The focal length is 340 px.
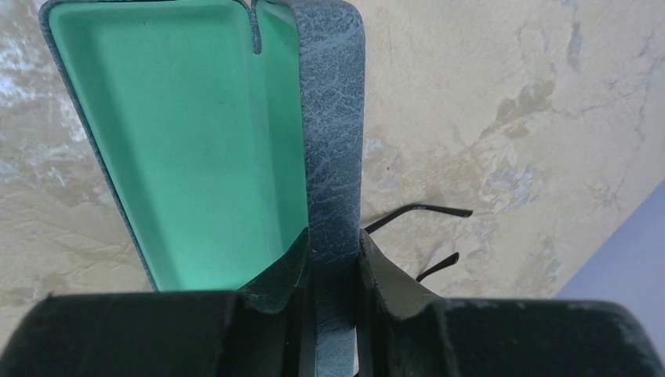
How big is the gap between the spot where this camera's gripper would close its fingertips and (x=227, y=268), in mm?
92

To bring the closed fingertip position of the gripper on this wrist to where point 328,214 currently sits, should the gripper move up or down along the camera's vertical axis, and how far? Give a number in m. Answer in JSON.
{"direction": "up", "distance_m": 0.020}

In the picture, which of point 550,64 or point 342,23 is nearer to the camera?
point 342,23

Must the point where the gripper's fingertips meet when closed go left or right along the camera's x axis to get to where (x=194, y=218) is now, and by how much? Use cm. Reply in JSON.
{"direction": "left", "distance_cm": 7.8}

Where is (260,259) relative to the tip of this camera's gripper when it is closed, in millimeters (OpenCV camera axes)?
(-46, 14, 60)

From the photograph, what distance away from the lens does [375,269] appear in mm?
95

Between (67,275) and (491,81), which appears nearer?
(67,275)

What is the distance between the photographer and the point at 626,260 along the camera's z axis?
0.421 meters

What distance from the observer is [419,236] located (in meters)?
0.283

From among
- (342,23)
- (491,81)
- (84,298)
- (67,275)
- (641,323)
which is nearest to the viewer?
(84,298)

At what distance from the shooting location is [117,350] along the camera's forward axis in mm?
30

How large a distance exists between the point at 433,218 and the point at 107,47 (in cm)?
23.8

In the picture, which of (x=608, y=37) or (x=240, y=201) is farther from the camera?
(x=608, y=37)

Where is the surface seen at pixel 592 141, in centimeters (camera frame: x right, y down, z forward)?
(24.2, -4.9, 32.1)

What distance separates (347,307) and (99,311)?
0.277 ft

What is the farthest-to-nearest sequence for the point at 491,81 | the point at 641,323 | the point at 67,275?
the point at 641,323 > the point at 491,81 > the point at 67,275

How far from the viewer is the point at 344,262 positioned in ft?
0.334

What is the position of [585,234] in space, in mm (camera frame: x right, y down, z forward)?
(292, 49, 399)

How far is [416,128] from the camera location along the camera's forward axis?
0.760 ft

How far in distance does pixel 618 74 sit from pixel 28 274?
0.445 meters

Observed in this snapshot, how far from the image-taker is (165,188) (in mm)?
176

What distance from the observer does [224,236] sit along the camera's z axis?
0.198 m

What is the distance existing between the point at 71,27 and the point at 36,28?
0.041 feet

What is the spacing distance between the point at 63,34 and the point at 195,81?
5.1 centimetres

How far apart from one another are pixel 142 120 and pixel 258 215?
0.076 metres

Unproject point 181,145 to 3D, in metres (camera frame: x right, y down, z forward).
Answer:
(-0.079, -0.024, 0.170)

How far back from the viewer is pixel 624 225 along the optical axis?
435 millimetres
